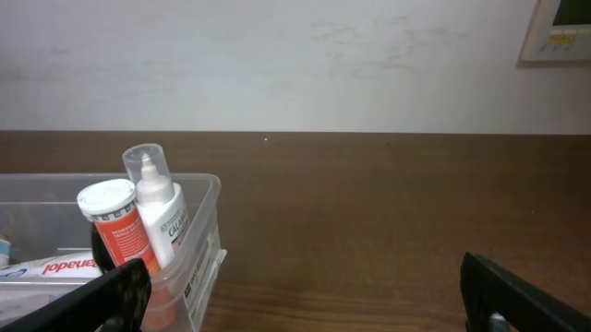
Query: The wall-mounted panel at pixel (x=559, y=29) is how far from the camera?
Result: Approximately 502 mm.
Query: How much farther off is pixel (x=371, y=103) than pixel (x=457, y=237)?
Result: Approximately 263 mm.
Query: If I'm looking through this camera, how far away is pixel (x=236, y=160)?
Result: Approximately 526 mm.
